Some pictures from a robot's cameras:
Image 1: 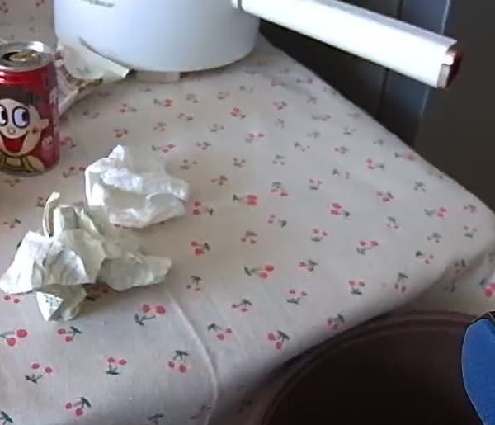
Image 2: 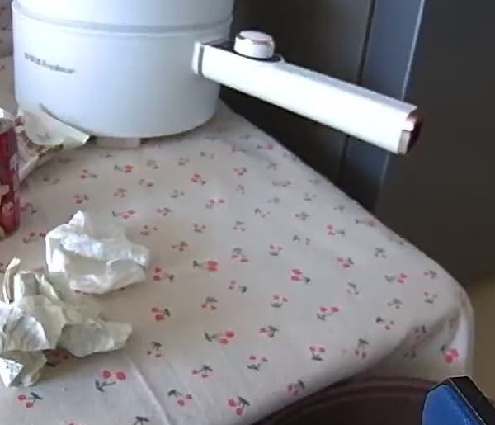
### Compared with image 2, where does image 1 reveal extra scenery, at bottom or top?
Bottom.

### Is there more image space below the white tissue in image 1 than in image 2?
Yes.

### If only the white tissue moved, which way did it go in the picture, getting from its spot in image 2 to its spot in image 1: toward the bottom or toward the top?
Toward the top.

